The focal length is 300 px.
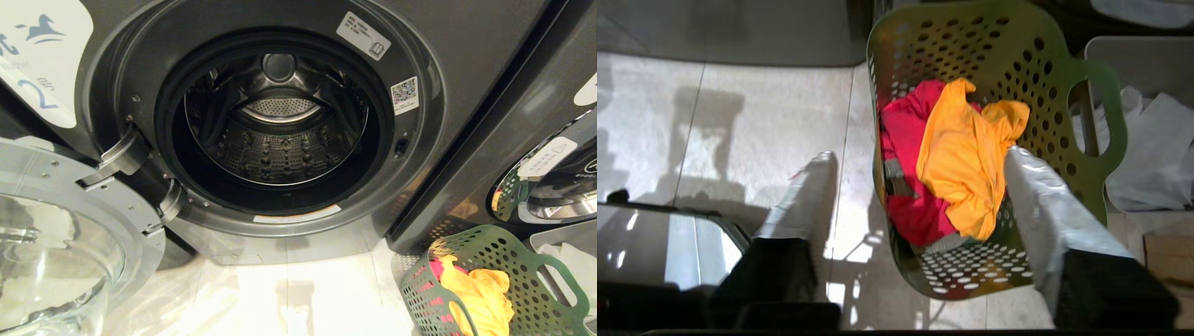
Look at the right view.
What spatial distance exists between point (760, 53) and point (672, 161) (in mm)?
297

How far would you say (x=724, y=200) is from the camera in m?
0.63

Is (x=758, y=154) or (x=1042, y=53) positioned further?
(x=758, y=154)

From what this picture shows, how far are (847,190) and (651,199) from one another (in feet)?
1.33

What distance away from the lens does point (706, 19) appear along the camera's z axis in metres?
0.54

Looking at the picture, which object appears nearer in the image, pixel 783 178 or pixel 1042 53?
pixel 1042 53

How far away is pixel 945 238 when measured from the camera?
2.006ft

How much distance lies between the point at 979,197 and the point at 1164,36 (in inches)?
14.49

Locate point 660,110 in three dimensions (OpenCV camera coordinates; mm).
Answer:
(-521, -127, 661)

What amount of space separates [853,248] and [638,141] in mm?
518

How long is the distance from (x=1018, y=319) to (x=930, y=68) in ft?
1.84

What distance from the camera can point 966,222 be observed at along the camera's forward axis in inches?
19.90

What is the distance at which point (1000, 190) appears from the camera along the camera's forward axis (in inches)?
21.58

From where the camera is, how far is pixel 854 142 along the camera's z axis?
0.68 meters

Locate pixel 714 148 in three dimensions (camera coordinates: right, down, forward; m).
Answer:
(-0.397, -0.042, 0.653)

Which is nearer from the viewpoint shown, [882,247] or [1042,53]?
[1042,53]

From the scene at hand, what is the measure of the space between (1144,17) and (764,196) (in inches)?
28.41

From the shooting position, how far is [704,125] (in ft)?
2.17

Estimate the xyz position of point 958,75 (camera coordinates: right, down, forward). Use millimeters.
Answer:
(124, -182, 599)

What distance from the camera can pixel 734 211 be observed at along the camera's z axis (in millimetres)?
630

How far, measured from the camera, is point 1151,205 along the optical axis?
54.4 centimetres
